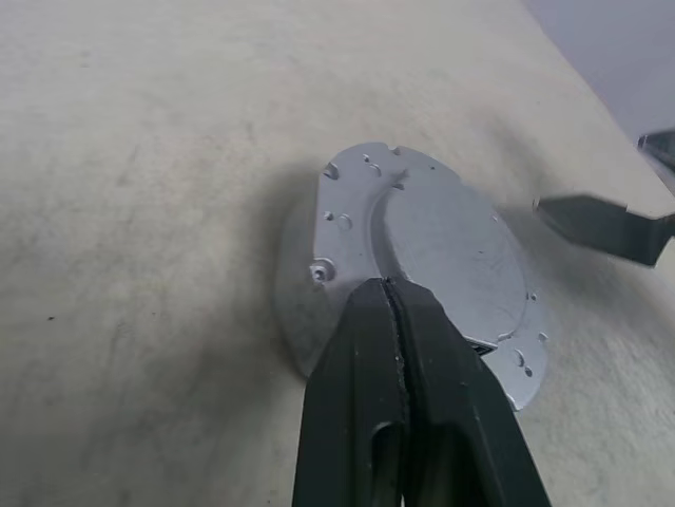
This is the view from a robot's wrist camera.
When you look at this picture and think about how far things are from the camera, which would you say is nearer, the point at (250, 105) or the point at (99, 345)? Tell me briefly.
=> Going with the point at (99, 345).
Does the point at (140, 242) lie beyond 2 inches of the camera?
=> yes
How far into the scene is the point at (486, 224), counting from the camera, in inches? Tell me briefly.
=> Roughly 5.6 inches from the viewpoint.
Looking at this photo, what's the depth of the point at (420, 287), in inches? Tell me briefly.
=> Estimated at 3.6 inches.
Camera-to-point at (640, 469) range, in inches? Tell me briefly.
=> Roughly 7.1 inches from the viewpoint.
